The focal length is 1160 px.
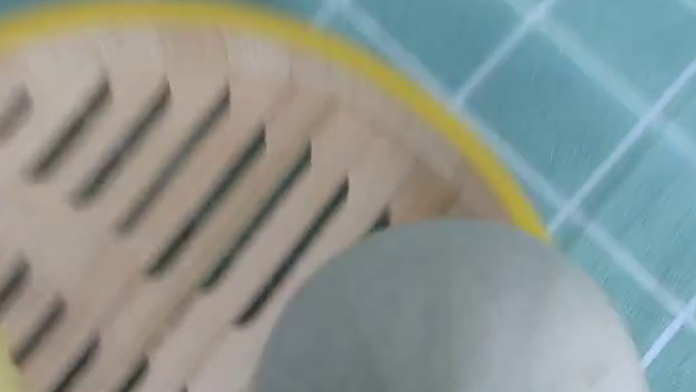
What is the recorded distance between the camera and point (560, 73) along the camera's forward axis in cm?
37.5

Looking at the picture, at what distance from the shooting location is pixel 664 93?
1.233 feet

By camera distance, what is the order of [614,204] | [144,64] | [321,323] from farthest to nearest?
[614,204] → [144,64] → [321,323]

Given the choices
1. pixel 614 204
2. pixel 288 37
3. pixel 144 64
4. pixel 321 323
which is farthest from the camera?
pixel 614 204

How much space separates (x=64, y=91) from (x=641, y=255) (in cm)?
18.2

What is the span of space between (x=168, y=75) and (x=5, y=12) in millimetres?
69

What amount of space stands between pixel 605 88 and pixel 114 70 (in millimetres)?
155

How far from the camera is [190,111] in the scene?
0.337 metres

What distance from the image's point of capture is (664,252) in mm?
365

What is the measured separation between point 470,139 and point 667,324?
10.4cm

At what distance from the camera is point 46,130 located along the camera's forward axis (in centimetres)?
33.5

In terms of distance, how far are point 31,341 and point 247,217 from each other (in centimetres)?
6.8

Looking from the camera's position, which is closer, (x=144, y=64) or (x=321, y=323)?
(x=321, y=323)

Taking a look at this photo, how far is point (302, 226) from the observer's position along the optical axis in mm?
334

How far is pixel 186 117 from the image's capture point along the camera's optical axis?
0.337 m

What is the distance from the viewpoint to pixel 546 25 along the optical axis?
1.240 feet

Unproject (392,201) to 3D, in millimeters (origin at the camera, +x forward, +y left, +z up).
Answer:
(336, -13, -1)

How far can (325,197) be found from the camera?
13.22 inches

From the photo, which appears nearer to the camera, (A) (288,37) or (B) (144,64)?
(A) (288,37)

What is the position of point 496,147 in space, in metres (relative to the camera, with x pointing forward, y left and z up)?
(0.368, -0.047, 0.015)

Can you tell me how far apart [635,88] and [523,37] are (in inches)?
1.57

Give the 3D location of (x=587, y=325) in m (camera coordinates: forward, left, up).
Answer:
(0.125, -0.026, -0.014)
